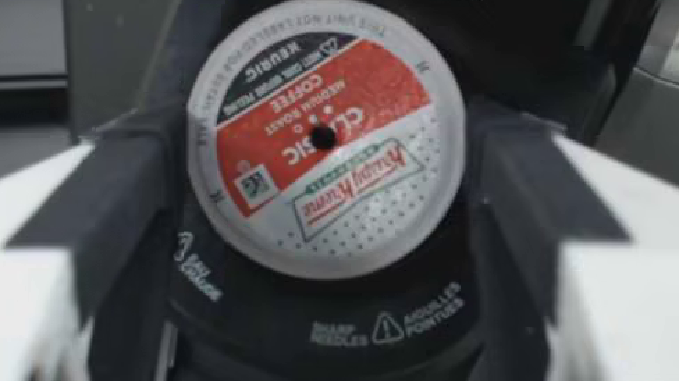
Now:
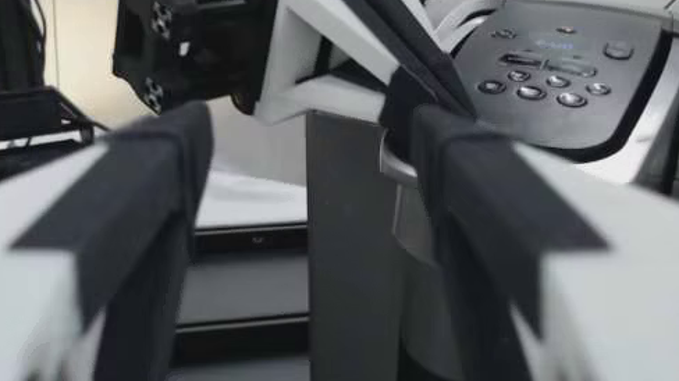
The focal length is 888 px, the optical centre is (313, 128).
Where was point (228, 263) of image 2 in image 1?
out of view
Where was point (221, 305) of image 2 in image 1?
[11, 41]
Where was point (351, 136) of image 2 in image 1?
out of view
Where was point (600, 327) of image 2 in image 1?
on the gripper
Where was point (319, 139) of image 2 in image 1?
out of view
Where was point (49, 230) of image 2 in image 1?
on the gripper
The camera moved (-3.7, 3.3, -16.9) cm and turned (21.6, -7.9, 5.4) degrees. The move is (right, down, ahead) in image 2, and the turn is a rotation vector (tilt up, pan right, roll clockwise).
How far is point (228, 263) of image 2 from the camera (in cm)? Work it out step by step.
In image 1: out of view, so can't triangulate
Depth ≈ 85.7 cm
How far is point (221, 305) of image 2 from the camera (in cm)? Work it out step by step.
In image 1: (11, 41)
Lens distortion: small
Without the rotation = (11, 41) rotated by (-21.6, 7.9, -5.4) degrees = (143, 403)
Shift in y = 403 − 305 = 98 px
Pixels from centre = 403 − 128 = 275 px
Depth = (focal length × move down − pixels from centre × move ahead) ÷ shift = (888 × 3.3 − 275 × (-16.9)) ÷ 98 = (2930.4 − (-4647.5)) ÷ 98 = 7577.9 ÷ 98 = 77.3 cm
